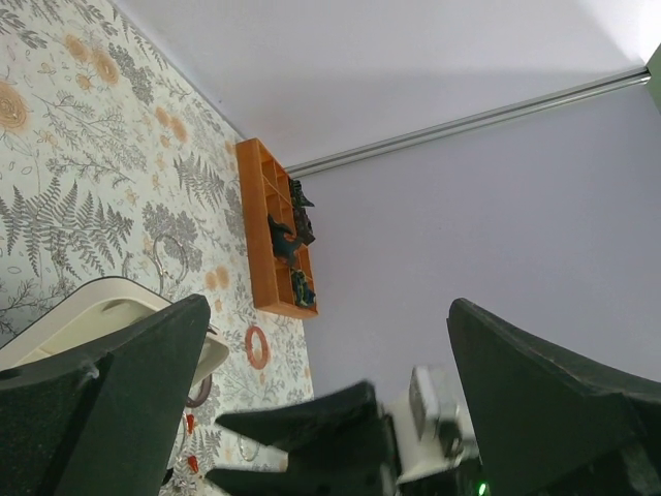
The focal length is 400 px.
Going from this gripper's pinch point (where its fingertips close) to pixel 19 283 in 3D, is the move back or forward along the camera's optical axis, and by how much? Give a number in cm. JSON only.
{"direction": "forward", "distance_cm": 16.8}

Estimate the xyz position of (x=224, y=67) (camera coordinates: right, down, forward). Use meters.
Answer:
(-0.195, -0.334, 0.716)

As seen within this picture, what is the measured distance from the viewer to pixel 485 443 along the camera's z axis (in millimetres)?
114

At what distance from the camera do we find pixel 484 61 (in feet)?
2.722

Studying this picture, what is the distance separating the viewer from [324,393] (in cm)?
101.1

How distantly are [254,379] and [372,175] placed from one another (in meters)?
0.647

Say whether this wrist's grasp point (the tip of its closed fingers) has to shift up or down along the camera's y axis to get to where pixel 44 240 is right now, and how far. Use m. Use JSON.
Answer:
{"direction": "up", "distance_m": 0.030}

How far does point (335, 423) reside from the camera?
1.008 ft

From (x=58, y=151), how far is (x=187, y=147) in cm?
26.1

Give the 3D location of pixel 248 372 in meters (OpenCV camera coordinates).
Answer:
(-0.138, 0.194, 0.656)

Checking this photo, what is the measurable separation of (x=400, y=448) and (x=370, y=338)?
2.405ft

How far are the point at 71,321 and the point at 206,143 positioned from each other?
51.0cm

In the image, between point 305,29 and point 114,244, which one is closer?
point 114,244

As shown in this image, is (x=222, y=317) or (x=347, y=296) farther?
(x=347, y=296)

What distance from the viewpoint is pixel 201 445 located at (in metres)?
0.494

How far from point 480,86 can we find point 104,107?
783 mm

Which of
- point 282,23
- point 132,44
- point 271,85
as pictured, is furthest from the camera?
point 271,85

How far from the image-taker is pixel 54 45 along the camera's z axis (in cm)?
40.9

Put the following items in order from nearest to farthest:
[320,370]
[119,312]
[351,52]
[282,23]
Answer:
[119,312] → [282,23] → [351,52] → [320,370]

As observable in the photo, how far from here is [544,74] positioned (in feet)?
2.978

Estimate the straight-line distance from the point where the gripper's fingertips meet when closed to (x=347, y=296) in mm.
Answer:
903

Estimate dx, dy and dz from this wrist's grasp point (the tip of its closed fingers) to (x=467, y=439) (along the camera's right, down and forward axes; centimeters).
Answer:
(9.3, 10.4, 11.5)

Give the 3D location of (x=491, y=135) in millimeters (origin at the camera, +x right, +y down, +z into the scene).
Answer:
(409, -305, 1035)

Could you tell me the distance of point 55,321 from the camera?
0.815 ft

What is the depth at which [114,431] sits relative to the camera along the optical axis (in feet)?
0.286

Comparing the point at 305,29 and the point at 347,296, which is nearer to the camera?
the point at 305,29

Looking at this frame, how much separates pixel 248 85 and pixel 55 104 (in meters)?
0.436
